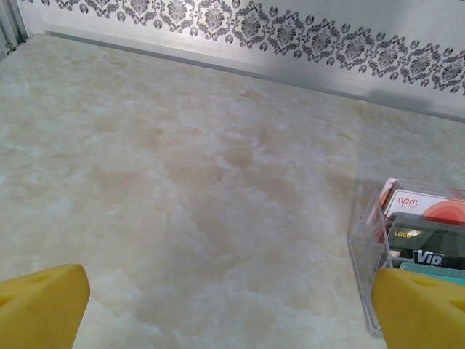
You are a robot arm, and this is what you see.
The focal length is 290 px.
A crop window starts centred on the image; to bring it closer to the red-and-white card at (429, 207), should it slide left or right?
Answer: right
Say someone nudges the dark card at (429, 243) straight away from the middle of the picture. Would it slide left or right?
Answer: right
